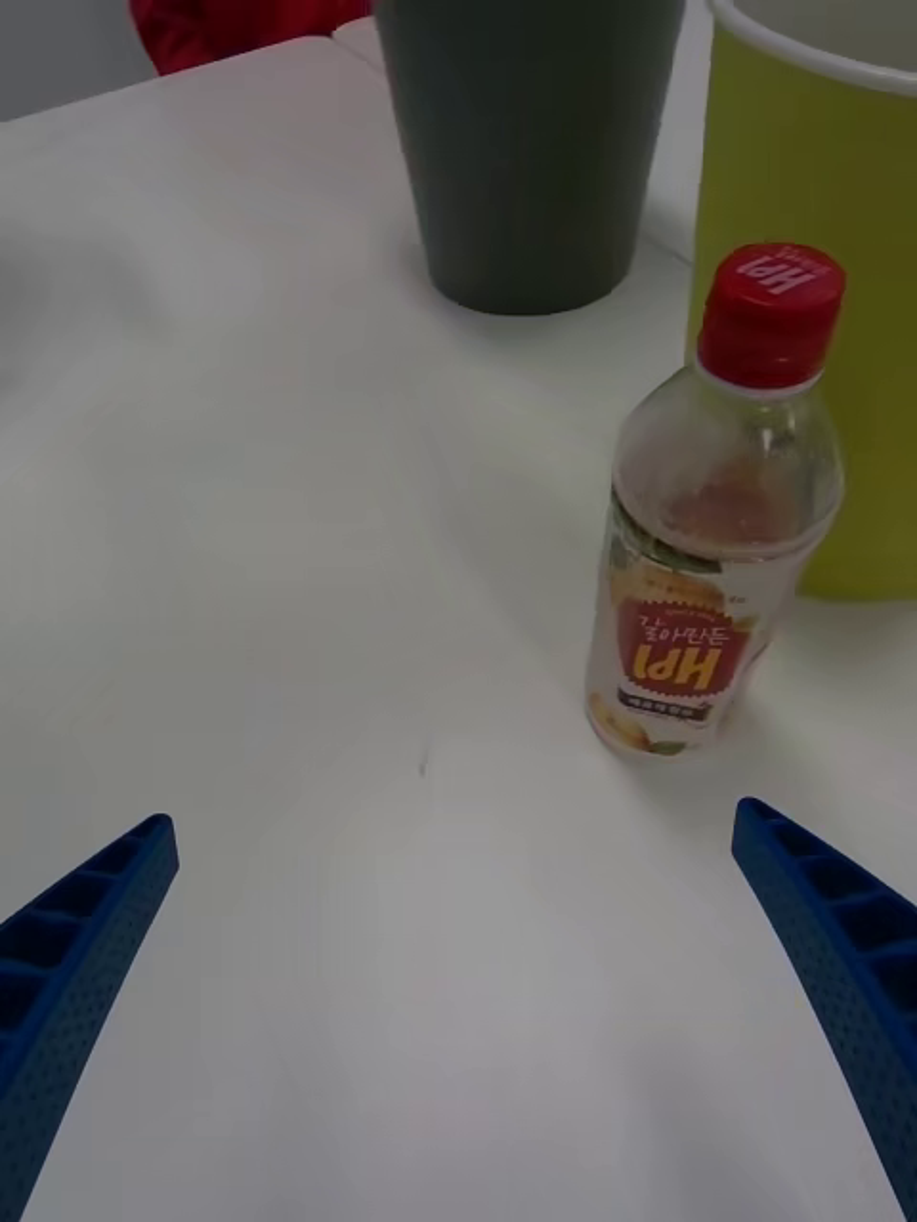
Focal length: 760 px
Is the plastic bottle's width under 4 centimeters?
1) Yes
2) No
2
